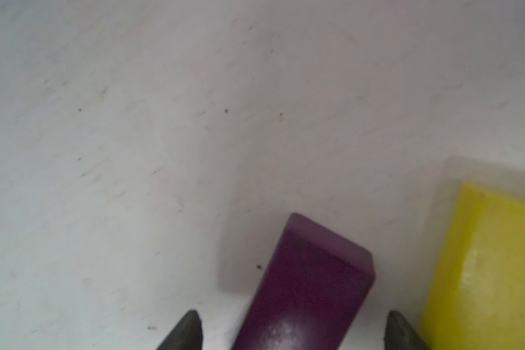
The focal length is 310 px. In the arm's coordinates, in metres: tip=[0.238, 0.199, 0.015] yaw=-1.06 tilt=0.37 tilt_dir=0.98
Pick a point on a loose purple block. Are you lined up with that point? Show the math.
Loose purple block: pixel (301, 288)
Where the gripper would land: (288, 327)
Gap right in the image ≈ 0.004 m
Gap up in the image ≈ 0.016 m
Image right, in the arm's axes = (cos(yaw), sin(yaw)) = (cos(-1.06), sin(-1.06)) = (0.489, -0.872)
Image up, in the arm's axes = (-sin(yaw), cos(yaw)) = (0.872, 0.489)
Move = gap right * image right + gap up * image up = 0.004 * (0.489, -0.872) + 0.016 * (0.872, 0.489) = (0.016, 0.004) m
Target = tip + move = (0.238, 0.199) + (0.016, 0.004) = (0.254, 0.203) m
Length of the move = sqrt(0.016^2 + 0.004^2) = 0.016 m
Lined up (within 0.02 m)? 0.016 < 0.02, so yes
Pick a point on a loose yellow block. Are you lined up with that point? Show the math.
Loose yellow block: pixel (510, 298)
Where the gripper would land: (288, 327)
Gap right in the image ≈ 0.059 m
Gap up in the image ≈ 0.019 m
Image right, in the arm's axes = (cos(yaw), sin(yaw)) = (cos(-1.06), sin(-1.06)) = (0.489, -0.872)
Image up, in the arm's axes = (-sin(yaw), cos(yaw)) = (0.872, 0.489)
Move = gap right * image right + gap up * image up = 0.059 * (0.489, -0.872) + 0.019 * (0.872, 0.489) = (0.045, -0.042) m
Target = tip + move = (0.238, 0.199) + (0.045, -0.042) = (0.283, 0.157) m
Length of the move = sqrt(0.045^2 + (-0.042)^2) = 0.062 m
Lined up (within 0.02 m)? 0.062 >= 0.02, so no
